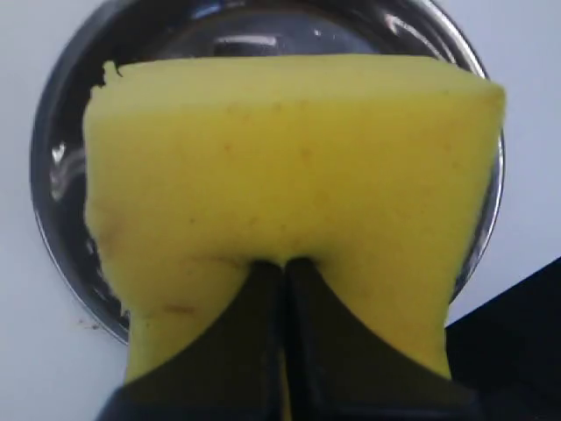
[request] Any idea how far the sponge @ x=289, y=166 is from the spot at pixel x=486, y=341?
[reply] about 24.9 centimeters
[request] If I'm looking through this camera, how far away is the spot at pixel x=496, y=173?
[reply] about 23.6 centimeters
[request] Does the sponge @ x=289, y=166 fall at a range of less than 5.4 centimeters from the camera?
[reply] no
